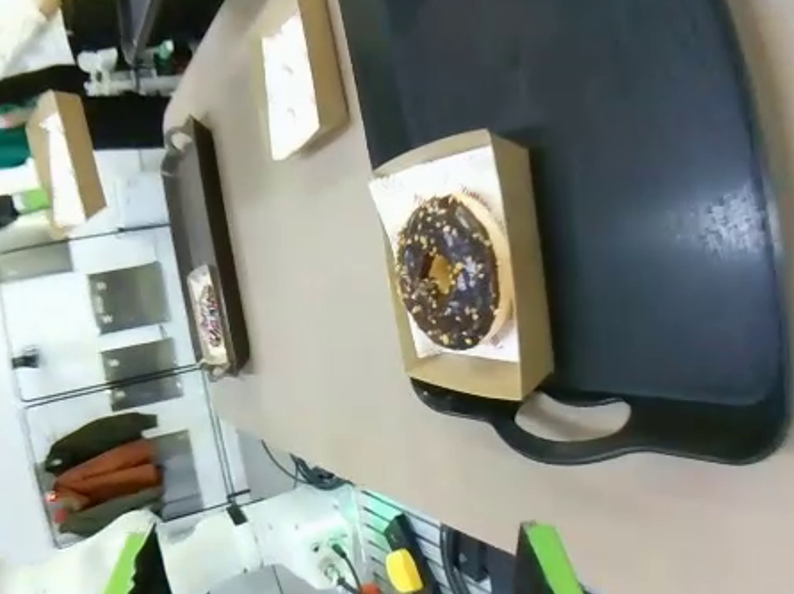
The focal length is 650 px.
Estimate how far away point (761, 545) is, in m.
0.244
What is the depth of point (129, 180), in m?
4.317
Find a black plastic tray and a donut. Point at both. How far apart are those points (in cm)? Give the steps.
Black plastic tray: at (579, 38), depth ≈ 27.7 cm
Donut: at (453, 258), depth ≈ 36.6 cm
Offset across the image ≈ 11.5 cm
Depth offset = 36.6 − 27.7 = 8.9 cm
Distance = √(offset across the image² + depth offset²) = √(11.5² + 8.9²) = 14.5 cm
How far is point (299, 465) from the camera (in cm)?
112.0
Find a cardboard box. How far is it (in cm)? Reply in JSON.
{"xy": [61, 144], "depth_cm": 61.0}
